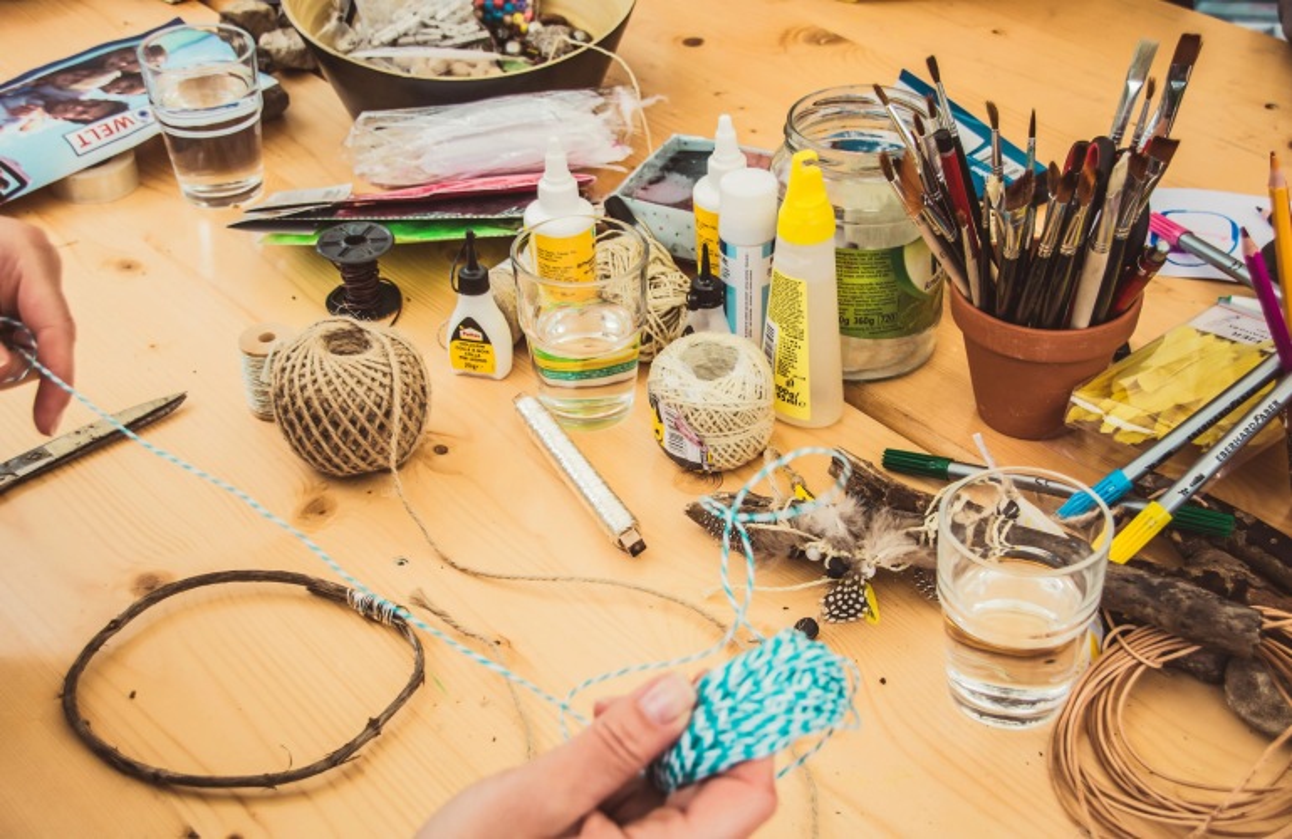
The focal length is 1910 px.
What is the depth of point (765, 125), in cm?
126.0
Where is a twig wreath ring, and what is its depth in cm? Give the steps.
Pixel: (264, 779)
Edge pixels: (62, 712), (421, 648)
Size in the image = sqrt((421 - 62)^2 + (712 - 648)^2) = 365 px
True size: about 16.8 cm
Distance from the camera = focal length * true size / size in the image = 1910 * 16.8 / 365 = 87.9 cm
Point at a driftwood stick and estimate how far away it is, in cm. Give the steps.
Pixel: (1120, 581)
Edge pixels: (831, 467), (1257, 641)
Size in the image = sqrt((1257 - 831)^2 + (641 - 467)^2) = 460 px
True size: about 21.0 cm
Distance from the camera = focal length * true size / size in the image = 1910 * 21.0 / 460 = 87.2 cm
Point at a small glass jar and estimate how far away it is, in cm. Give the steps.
Pixel: (870, 230)
Edge pixels: (839, 89), (900, 375)
Size in the image = sqrt((900 - 839)^2 + (375 - 89)^2) = 292 px
True size: about 15.6 cm
Distance from the camera = focal length * true size / size in the image = 1910 * 15.6 / 292 = 102.0 cm
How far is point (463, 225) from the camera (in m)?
1.129
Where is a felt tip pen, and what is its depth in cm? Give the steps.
Pixel: (1041, 485)
Edge pixels: (886, 455), (1232, 526)
Size in the image = sqrt((1232 - 886)^2 + (526 - 455)^2) = 353 px
True size: about 17.0 cm
Distance from the camera = focal length * true size / size in the image = 1910 * 17.0 / 353 = 92.0 cm
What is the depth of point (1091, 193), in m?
0.891
